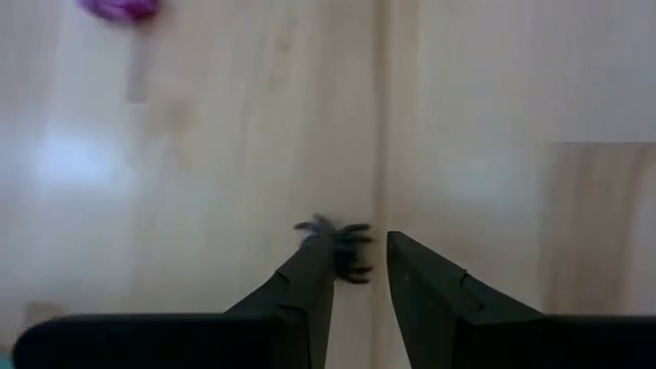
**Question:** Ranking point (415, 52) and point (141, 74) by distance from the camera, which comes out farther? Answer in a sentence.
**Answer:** Of point (415, 52) and point (141, 74), the more distant from the viewpoint is point (141, 74).

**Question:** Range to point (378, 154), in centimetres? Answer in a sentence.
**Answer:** The estimated depth of point (378, 154) from the camera is 12.7 centimetres.

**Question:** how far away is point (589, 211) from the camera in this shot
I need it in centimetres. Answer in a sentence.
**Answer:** Measured from the camera, point (589, 211) is 11.0 centimetres away.

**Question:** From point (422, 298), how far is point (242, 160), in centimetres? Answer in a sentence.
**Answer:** Point (242, 160) lies at a distance from point (422, 298) of about 9.4 centimetres.

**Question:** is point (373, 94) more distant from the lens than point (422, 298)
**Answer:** yep

